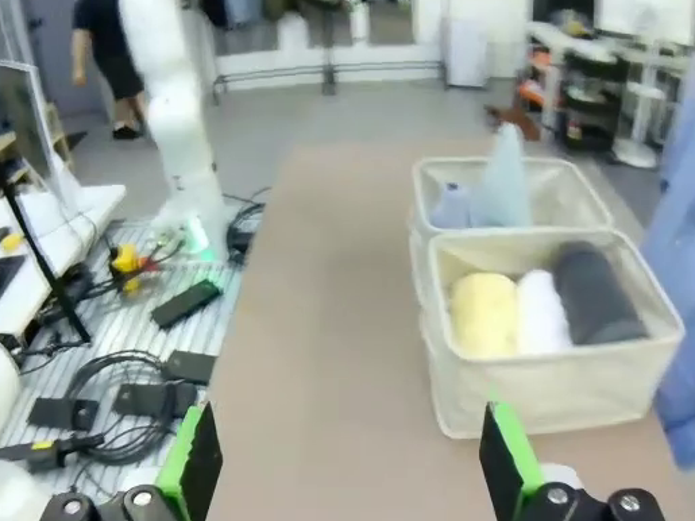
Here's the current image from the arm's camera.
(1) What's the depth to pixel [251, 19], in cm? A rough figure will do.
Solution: 397cm
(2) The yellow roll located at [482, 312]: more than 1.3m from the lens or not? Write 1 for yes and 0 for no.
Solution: 0
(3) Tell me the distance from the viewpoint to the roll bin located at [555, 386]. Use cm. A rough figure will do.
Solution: 48cm
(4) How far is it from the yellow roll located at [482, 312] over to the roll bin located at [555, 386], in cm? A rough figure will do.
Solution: 14cm
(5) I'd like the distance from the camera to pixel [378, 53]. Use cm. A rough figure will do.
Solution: 415cm
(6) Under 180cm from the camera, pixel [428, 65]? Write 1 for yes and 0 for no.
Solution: 0
